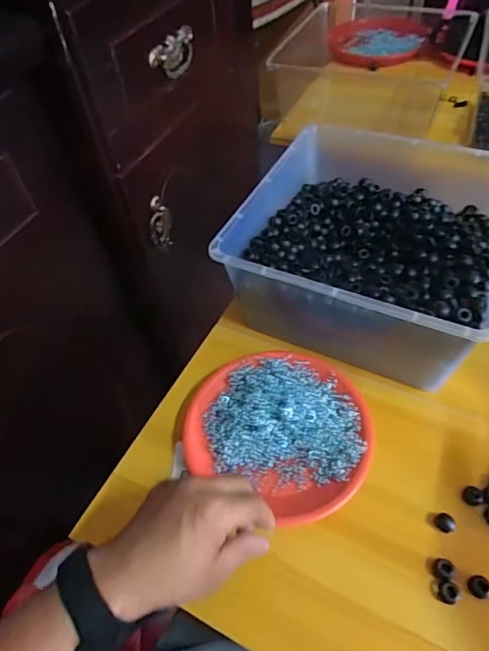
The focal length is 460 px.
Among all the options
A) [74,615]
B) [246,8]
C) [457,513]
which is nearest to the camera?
[74,615]

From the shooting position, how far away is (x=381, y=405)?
0.53m

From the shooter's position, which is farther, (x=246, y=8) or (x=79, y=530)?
(x=246, y=8)

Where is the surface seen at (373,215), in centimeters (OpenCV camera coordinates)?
(17.4, -14.8, 62.8)

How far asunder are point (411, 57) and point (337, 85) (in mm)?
179

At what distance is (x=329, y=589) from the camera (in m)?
0.42

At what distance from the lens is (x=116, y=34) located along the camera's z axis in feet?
1.57

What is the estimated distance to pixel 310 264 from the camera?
562 mm

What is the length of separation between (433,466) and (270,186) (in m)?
0.38

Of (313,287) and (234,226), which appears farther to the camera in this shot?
(234,226)

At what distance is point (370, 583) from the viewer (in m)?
0.42

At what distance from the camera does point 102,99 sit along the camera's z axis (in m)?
0.49

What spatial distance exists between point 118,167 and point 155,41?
0.483ft

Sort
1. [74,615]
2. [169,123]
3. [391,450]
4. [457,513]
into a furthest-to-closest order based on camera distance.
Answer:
1. [169,123]
2. [391,450]
3. [457,513]
4. [74,615]

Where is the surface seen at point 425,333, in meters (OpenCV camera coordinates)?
(0.200, 0.009, 0.512)

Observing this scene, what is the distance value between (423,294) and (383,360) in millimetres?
97

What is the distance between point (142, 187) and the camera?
1.965 ft

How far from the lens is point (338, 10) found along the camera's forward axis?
1.32 metres

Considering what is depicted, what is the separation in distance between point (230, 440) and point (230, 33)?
1.799 feet

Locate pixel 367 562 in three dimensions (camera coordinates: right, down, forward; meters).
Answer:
(0.115, 0.221, 0.431)

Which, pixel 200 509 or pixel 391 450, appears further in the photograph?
pixel 391 450

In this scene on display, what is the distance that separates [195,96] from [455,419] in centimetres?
51.8

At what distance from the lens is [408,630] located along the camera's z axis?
0.40m
